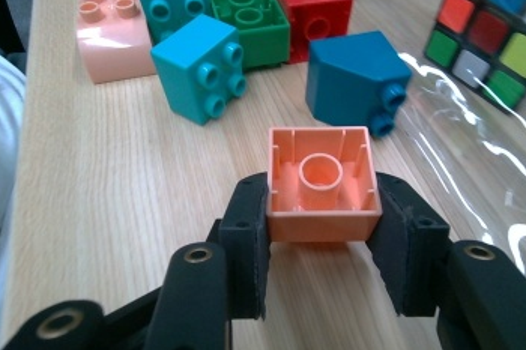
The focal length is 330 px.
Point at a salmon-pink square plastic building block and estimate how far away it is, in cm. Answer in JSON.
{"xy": [331, 218], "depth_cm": 8.1}
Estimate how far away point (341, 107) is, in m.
0.137
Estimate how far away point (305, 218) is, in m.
0.081
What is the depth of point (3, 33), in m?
0.375
